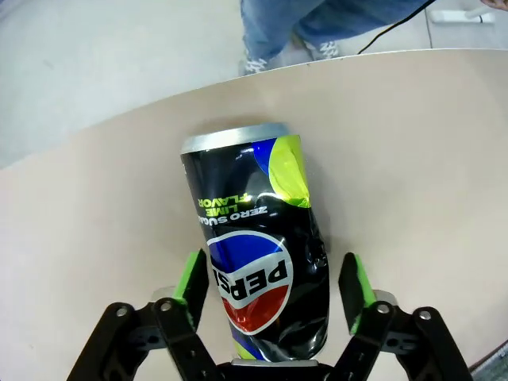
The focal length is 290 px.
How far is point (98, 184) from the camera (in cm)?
14.9
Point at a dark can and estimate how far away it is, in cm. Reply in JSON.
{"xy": [246, 171], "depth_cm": 10.1}
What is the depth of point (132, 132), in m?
0.144
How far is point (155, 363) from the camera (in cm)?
17.8
